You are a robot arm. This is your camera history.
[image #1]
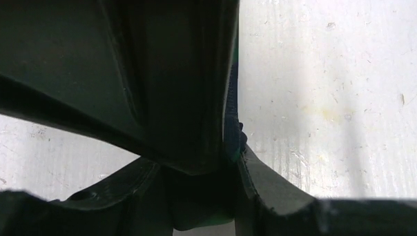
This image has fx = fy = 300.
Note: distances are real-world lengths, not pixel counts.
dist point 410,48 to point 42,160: 211 mm
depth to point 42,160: 153 mm
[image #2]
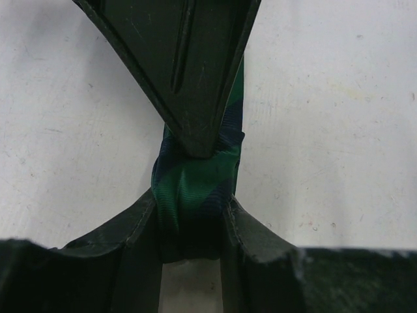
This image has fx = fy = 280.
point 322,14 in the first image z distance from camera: 170 mm
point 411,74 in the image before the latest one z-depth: 165 mm
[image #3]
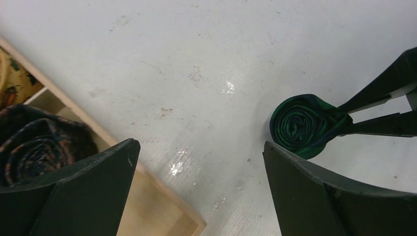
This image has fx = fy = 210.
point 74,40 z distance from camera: 301 mm
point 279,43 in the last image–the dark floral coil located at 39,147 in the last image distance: 348 mm
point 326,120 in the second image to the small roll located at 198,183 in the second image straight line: 107 mm
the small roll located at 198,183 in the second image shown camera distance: 118 mm
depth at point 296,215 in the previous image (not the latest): 157 mm
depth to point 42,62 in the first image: 67 mm
